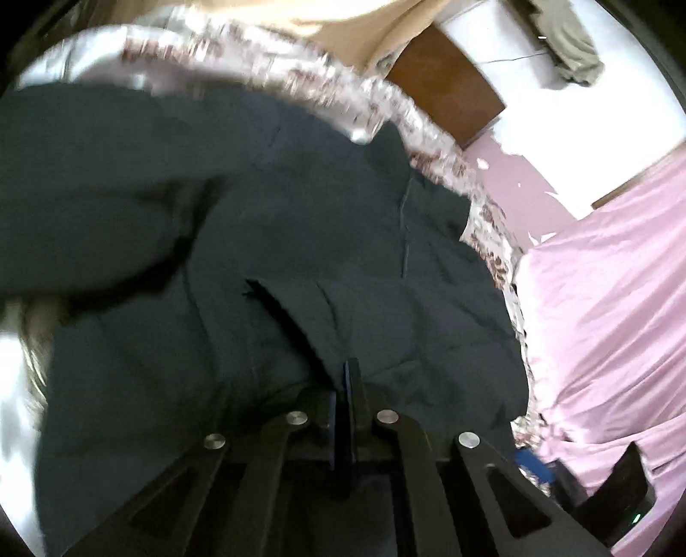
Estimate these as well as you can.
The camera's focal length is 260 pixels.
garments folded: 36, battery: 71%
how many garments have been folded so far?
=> 36 garments
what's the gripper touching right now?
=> a piece of dark clothing
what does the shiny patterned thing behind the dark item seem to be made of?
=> shiny fabric
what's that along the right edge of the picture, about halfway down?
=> it's a draped piece of pink fabric.
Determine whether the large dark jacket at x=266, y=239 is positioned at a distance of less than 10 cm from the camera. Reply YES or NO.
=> NO
